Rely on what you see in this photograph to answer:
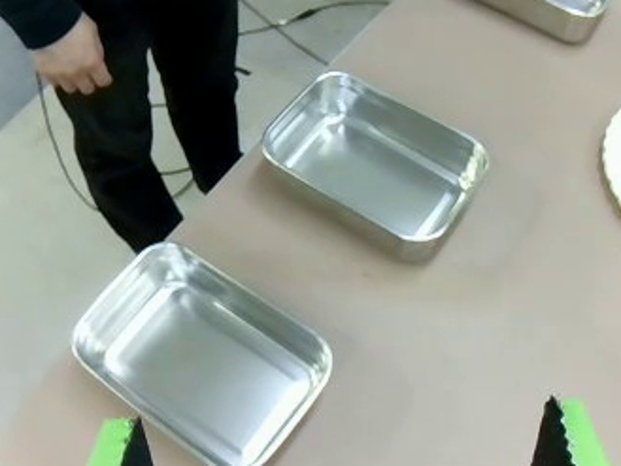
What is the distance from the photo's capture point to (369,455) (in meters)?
0.518

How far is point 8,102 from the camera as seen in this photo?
6.196 feet

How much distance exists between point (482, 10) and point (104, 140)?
0.663 m

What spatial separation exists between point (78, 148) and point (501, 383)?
0.916 meters

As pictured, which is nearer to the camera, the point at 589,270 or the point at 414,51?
the point at 589,270

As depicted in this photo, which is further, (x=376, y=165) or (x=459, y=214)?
(x=376, y=165)

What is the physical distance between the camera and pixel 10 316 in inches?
61.52

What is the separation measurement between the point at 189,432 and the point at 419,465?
18.4cm

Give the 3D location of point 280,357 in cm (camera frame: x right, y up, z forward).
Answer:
(-2.4, -10.2, 55.4)

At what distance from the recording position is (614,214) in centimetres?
62.9

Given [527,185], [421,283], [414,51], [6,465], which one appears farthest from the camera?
[414,51]

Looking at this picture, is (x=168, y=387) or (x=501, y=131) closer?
(x=168, y=387)

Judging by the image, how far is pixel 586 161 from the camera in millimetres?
663

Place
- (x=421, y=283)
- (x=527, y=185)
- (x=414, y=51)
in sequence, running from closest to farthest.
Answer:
1. (x=421, y=283)
2. (x=527, y=185)
3. (x=414, y=51)

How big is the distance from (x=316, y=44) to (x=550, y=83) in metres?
1.307

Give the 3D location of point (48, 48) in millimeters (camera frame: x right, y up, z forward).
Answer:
(-326, 232, 792)

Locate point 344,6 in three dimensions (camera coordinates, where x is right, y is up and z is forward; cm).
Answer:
(10.6, 69.2, 201.8)

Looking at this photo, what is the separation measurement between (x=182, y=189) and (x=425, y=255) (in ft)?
4.028

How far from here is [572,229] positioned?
622 mm

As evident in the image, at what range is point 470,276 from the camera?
1.961ft

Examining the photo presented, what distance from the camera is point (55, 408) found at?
53.6cm

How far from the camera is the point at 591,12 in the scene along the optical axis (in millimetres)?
709

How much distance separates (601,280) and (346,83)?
0.303 m
